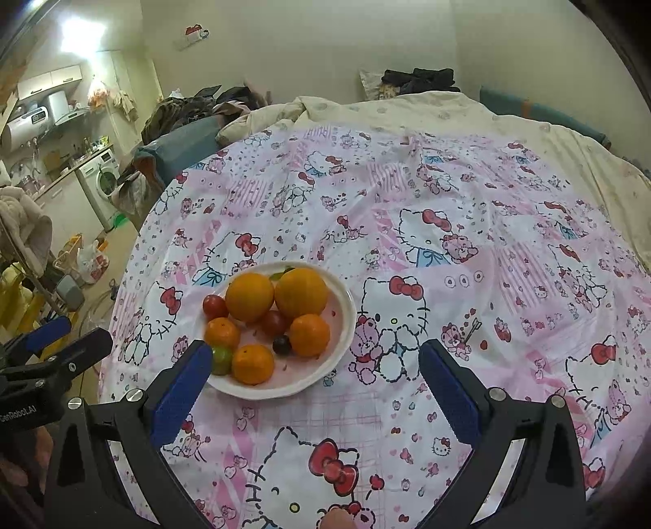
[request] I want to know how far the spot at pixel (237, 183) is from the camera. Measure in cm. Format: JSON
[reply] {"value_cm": 55.1}
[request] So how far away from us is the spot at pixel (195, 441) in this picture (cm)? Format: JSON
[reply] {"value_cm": 19.2}
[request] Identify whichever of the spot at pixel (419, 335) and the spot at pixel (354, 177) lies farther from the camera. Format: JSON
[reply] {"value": "spot at pixel (354, 177)"}
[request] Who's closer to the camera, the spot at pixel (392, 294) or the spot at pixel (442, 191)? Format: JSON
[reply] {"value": "spot at pixel (392, 294)"}
